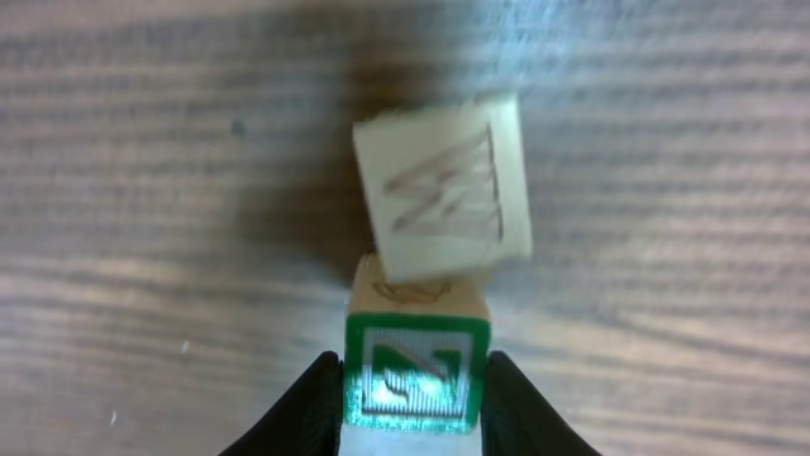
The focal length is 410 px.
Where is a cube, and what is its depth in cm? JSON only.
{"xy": [418, 323], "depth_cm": 8.4}
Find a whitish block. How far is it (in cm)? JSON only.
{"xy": [439, 156], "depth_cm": 7.3}
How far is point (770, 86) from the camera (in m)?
0.097
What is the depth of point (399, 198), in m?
0.075
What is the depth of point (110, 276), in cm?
11.4
